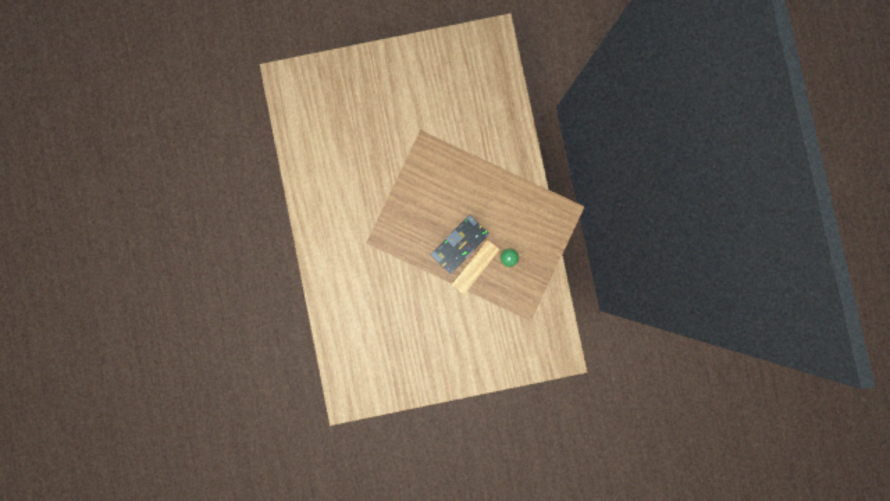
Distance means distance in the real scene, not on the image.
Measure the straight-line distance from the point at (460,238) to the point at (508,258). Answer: about 4 inches
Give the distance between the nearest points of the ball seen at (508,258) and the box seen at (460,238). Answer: about 2 inches
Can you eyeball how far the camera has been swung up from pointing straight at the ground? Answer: about 2°
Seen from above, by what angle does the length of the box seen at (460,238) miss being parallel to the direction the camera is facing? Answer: about 46°
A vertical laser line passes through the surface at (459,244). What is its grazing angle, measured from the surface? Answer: about 90°
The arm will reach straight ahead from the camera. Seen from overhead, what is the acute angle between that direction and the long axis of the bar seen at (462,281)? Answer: about 40°
